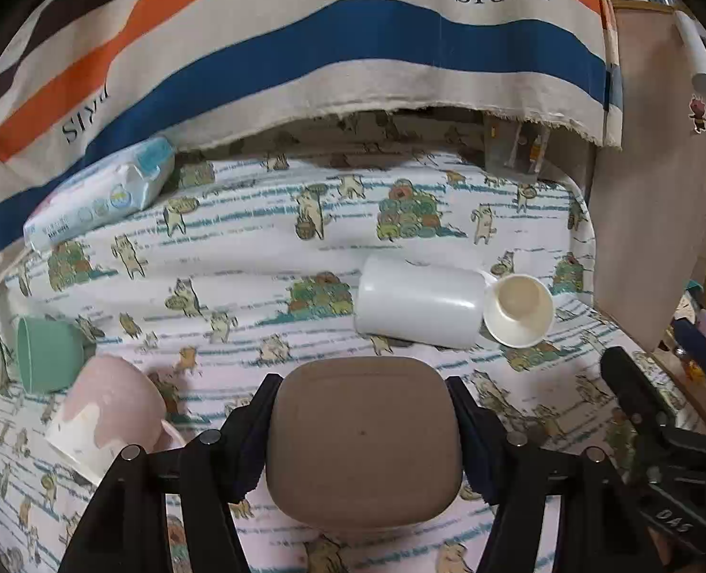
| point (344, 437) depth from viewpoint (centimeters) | 8 |
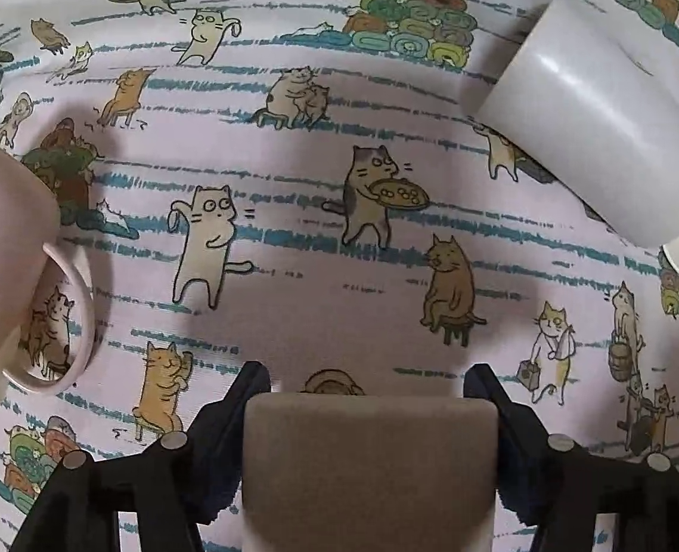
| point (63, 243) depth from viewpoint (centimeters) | 14 |
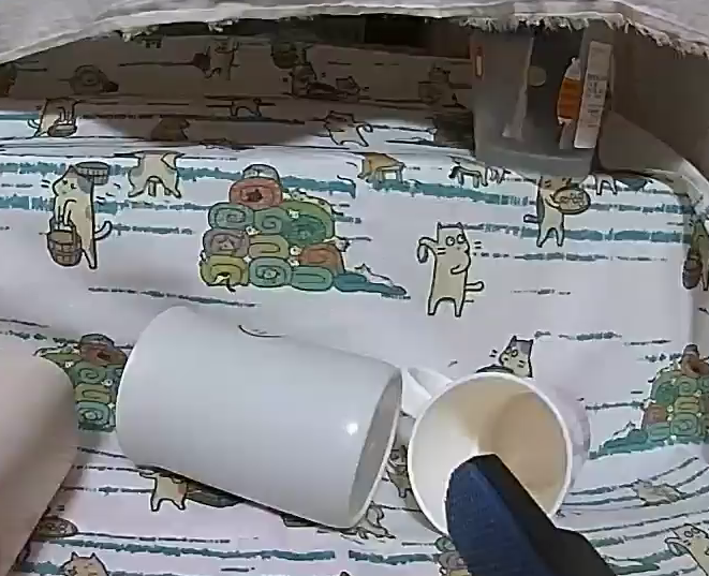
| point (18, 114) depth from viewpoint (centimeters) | 38 |
